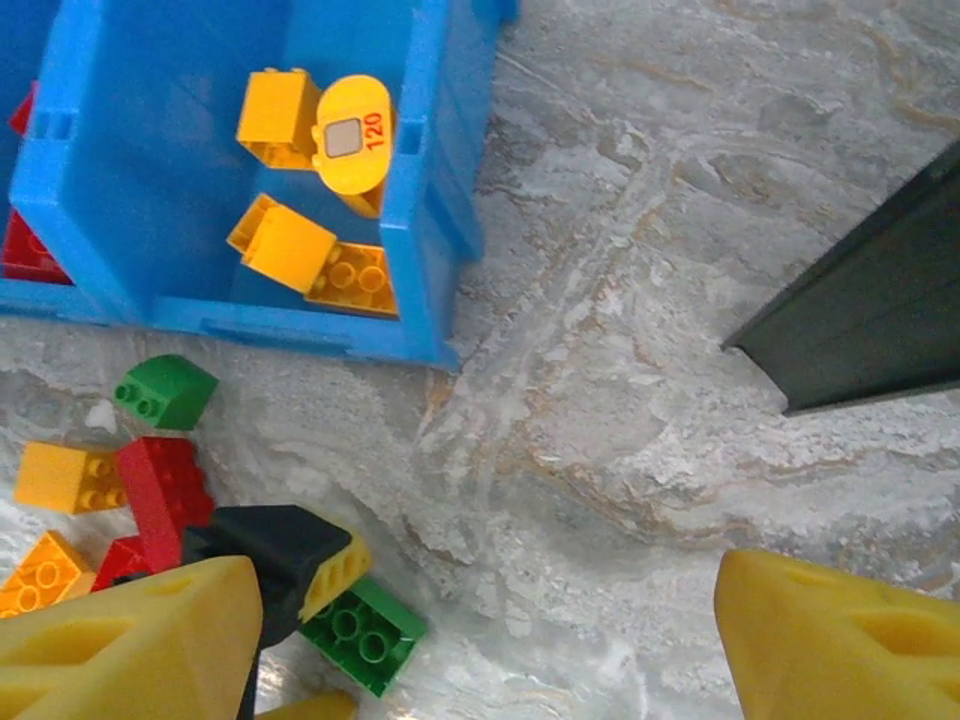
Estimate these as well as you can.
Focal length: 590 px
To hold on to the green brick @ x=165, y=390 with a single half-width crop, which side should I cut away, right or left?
right

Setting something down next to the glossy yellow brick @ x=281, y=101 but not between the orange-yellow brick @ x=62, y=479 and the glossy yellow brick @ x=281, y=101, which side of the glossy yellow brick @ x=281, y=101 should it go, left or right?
right

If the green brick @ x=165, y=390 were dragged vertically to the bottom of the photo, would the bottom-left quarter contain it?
yes

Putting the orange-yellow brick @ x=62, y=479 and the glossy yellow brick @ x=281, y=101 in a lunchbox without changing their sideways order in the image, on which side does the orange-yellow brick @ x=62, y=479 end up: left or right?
left

